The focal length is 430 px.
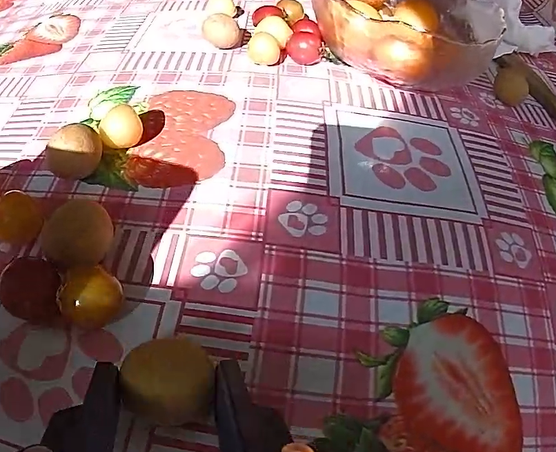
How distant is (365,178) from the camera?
0.19 m

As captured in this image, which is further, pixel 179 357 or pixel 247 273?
pixel 247 273

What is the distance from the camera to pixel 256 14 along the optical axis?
0.851 feet

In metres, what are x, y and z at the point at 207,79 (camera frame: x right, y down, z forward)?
(-0.036, -0.083, 0.229)

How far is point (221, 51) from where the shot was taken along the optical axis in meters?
0.25

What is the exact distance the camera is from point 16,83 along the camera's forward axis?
0.23 meters

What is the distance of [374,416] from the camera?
0.12m

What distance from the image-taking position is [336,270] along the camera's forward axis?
0.15 meters

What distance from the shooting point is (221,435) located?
96mm

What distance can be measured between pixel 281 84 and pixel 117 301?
155 mm

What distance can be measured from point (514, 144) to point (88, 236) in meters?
0.23

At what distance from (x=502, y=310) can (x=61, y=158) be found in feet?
0.62

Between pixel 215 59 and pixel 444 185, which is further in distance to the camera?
pixel 215 59

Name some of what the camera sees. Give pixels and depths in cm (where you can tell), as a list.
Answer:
- glass bowl [403,26]
- yellow-green round fruit [168,381]: 10.2 cm

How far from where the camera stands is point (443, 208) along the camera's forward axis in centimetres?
17.9

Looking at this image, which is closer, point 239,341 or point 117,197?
point 239,341

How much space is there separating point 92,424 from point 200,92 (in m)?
0.18

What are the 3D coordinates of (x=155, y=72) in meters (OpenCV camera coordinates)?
(-0.068, -0.092, 0.233)
